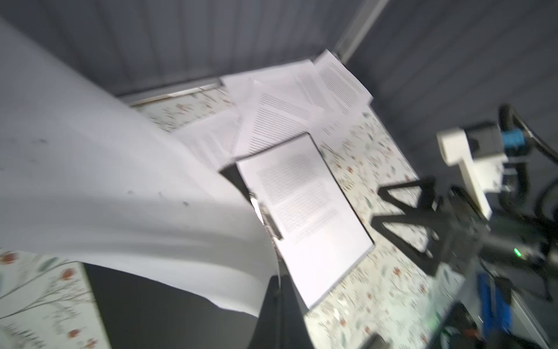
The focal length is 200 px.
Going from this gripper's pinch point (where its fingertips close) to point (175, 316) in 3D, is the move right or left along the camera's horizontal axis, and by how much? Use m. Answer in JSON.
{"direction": "left", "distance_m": 0.161}

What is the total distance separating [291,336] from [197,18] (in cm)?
47.1

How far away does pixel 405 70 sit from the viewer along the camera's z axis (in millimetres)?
578

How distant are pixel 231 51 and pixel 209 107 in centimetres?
14.3

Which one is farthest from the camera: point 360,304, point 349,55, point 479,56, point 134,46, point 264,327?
point 349,55

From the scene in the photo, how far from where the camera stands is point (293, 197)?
437mm

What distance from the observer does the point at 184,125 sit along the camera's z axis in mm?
416

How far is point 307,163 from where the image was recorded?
48.1cm

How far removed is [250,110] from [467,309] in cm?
71.3

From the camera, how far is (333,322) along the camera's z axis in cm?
37.9

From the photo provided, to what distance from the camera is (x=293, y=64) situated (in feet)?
1.929

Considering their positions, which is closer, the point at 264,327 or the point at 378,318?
the point at 264,327

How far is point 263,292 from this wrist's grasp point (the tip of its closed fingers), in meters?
0.190

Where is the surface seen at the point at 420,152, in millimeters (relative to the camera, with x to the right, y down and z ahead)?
(453, -68, 629)

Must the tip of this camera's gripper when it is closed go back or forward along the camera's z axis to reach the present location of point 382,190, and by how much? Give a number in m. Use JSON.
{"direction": "forward", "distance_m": 0.227}

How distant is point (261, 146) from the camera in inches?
18.06

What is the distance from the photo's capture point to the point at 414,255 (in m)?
0.220

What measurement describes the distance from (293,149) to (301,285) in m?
0.277

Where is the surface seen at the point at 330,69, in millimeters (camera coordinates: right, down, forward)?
(168, -321, 635)

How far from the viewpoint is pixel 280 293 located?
79 millimetres

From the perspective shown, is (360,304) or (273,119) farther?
(273,119)

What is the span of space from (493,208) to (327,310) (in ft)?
1.000

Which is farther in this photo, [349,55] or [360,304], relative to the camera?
[349,55]

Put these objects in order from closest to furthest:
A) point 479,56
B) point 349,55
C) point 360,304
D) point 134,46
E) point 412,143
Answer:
point 134,46 → point 360,304 → point 479,56 → point 412,143 → point 349,55

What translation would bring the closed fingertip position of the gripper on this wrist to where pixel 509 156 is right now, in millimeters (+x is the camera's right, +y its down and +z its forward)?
(244, -69, 113)

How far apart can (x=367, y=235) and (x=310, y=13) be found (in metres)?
0.537

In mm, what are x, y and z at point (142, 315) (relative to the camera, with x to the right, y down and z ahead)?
(-206, 198, 294)
